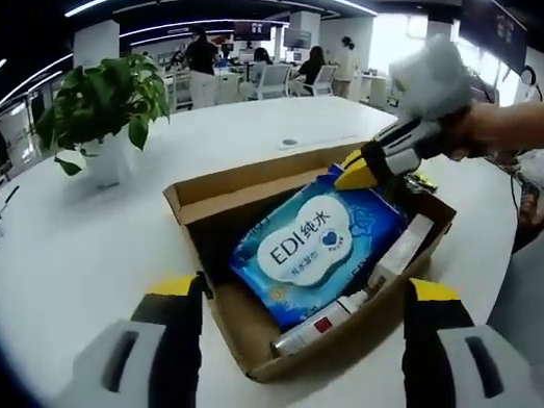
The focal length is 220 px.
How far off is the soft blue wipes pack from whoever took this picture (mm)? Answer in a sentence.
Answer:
I'd say 211 mm.
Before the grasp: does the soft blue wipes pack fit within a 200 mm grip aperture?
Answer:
Yes.
